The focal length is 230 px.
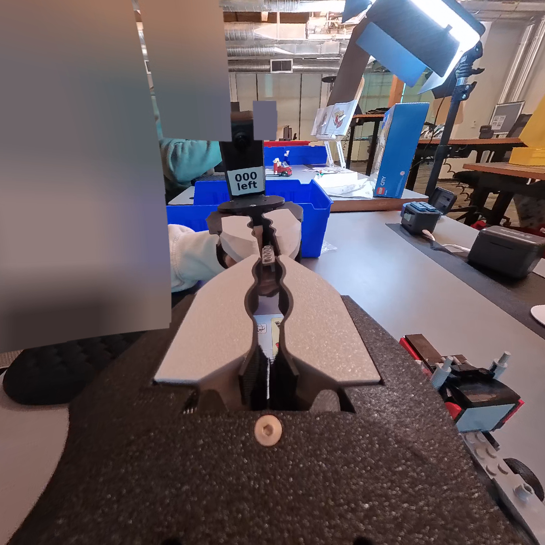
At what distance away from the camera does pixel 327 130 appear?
43.41 inches

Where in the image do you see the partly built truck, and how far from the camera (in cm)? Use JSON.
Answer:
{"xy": [471, 395], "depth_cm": 14.2}

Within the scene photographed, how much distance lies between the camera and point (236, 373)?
6.9 cm

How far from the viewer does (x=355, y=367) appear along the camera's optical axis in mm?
68

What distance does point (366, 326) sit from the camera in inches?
3.23

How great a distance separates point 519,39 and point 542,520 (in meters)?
6.836

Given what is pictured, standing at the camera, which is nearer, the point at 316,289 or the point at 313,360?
the point at 313,360

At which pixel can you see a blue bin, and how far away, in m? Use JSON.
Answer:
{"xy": [312, 218], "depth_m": 0.370}

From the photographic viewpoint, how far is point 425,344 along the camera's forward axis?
0.200 metres

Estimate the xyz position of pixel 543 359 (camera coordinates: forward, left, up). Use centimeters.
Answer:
(22.8, -27.0, -8.7)

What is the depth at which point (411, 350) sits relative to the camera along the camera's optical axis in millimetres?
199

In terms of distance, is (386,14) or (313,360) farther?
(386,14)

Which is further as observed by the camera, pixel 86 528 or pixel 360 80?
pixel 360 80

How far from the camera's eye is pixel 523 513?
12.2cm

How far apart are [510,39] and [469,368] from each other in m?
6.719

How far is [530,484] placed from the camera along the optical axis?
0.133 metres

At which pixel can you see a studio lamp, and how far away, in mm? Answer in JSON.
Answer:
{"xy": [418, 41], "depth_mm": 531}

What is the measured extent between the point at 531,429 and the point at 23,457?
1.236 feet

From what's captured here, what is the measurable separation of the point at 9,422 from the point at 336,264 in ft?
1.356

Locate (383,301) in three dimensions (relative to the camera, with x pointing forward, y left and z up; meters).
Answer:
(0.312, -0.151, -0.039)
